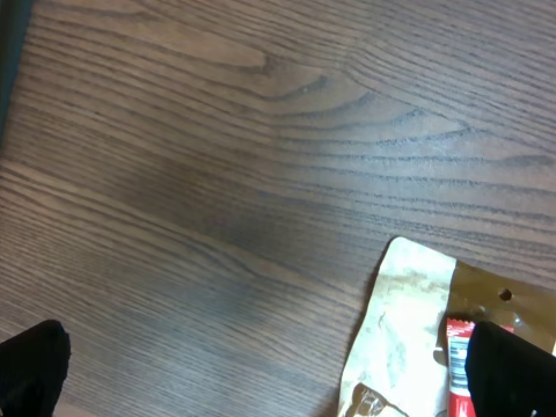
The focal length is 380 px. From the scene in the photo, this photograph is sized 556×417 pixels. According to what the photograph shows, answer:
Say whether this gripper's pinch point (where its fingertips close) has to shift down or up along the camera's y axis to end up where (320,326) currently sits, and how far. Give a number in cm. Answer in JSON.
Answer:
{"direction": "down", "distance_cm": 4.6}

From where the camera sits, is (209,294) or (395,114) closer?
(395,114)

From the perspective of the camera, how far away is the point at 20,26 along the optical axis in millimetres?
235

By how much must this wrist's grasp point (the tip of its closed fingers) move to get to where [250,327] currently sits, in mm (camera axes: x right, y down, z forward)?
(-14, 48, 165)

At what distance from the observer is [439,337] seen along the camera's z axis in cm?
24.9

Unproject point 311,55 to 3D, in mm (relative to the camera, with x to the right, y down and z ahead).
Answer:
(20, -95, 233)

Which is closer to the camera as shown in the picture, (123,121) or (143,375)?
(123,121)

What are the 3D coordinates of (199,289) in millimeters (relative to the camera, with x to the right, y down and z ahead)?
(-54, 56, 259)

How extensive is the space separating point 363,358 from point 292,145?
0.495ft

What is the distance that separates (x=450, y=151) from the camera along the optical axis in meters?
0.237

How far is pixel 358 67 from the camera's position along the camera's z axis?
23.3 centimetres

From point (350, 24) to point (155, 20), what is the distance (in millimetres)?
122

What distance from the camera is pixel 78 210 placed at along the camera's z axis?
0.840 ft

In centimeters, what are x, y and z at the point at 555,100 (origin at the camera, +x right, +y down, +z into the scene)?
(16.6, -6.5, 23.0)

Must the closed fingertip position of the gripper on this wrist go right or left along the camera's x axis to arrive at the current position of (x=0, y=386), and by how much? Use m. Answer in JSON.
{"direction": "left", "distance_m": 0.048}

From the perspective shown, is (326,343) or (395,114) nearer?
(395,114)

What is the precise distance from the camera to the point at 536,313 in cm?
24.0

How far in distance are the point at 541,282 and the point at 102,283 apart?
0.965 feet

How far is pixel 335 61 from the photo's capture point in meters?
0.233

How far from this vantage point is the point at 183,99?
9.50 inches

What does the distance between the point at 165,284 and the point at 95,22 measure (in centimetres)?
17.9

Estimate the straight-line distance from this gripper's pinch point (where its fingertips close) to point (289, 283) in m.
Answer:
0.161

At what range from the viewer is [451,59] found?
0.230 metres

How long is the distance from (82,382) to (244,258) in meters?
0.160

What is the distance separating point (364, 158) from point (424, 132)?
40 mm
